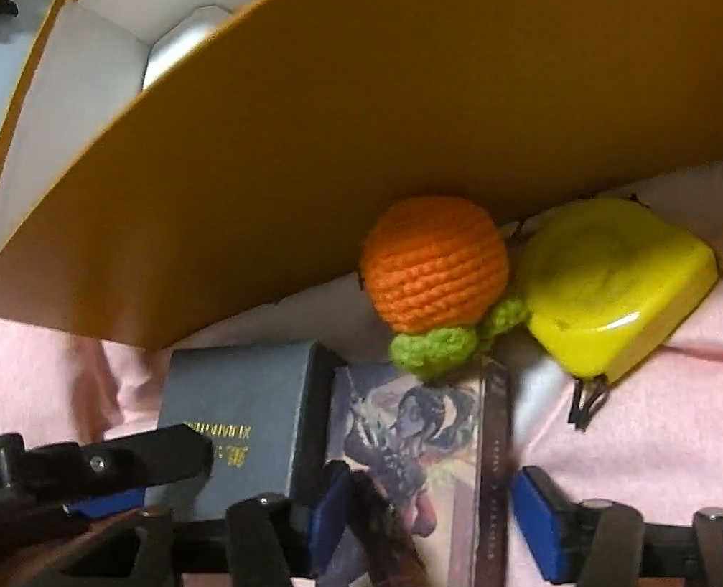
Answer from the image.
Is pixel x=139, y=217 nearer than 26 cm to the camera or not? yes
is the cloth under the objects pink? Yes, the cloth is pink.
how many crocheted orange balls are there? Just one
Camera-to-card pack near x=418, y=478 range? approximately 14.3 cm
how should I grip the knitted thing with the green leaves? Gently around its round body, it's soft
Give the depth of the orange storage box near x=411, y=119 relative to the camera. approximately 13.0 cm
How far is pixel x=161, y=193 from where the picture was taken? approximately 15.0 cm
